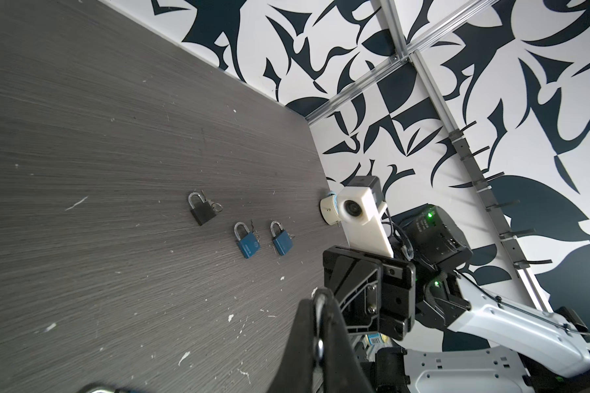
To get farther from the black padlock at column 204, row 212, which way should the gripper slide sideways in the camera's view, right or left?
right
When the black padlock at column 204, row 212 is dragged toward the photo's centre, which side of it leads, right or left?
right
